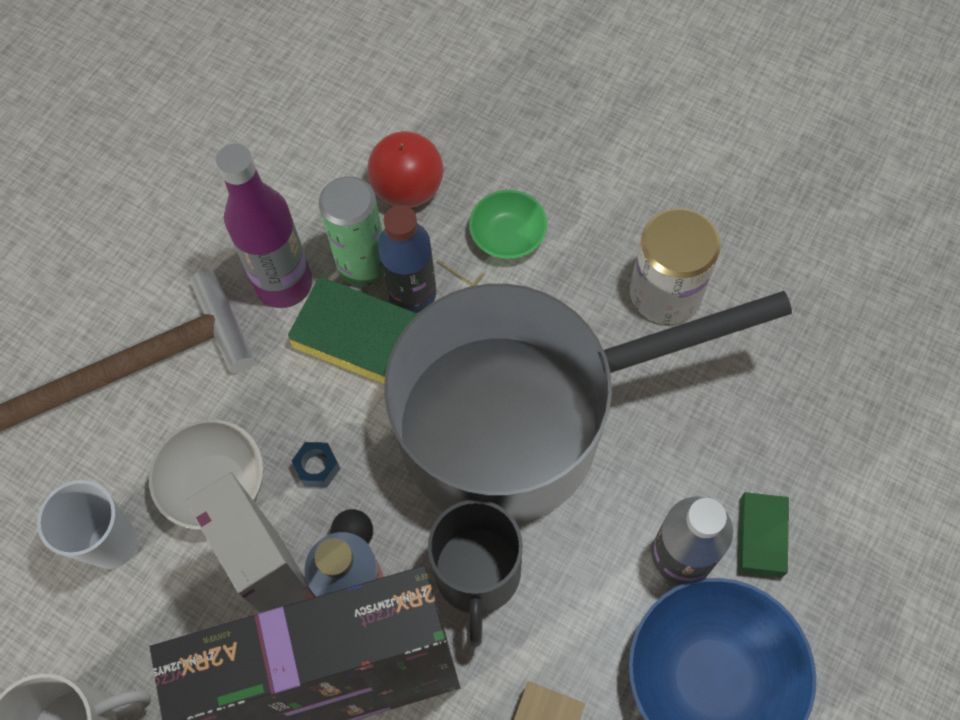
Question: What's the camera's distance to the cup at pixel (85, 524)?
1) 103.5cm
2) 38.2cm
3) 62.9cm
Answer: 1

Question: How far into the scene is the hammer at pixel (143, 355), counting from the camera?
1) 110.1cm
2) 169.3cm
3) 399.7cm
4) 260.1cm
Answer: 1

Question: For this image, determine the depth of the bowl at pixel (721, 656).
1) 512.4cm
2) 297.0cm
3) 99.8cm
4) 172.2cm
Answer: 3

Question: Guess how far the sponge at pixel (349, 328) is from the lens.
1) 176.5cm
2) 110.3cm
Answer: 2

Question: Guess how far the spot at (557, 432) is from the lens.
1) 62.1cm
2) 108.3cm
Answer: 2

